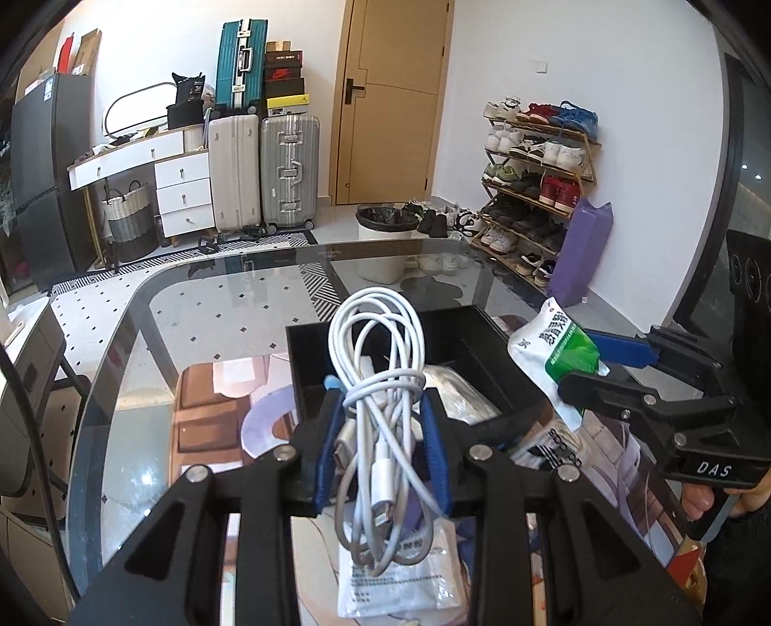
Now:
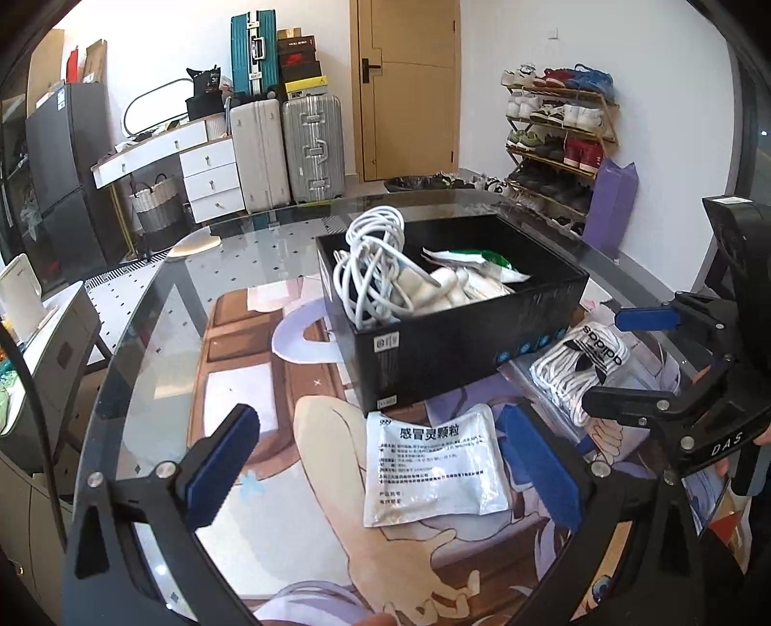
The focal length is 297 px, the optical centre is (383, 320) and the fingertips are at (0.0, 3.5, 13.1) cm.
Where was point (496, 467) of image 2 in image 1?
[454, 573]
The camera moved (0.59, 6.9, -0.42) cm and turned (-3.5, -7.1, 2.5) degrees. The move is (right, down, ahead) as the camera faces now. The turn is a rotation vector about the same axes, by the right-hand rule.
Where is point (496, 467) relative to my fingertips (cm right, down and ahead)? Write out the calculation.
Same point in image 1: (454, 573)
Lens distortion: too large to triangulate
Depth by eye ≈ 14.3 cm
Right of the camera ≈ 6.3 cm
Down from the camera ≈ 8.3 cm
From the fingertips = (right, down, depth) − fingertips = (6.3, 8.3, 14.3) − (0.0, 3.5, 13.1) = (6.3, 4.8, 1.2) cm
Between the fingers? no
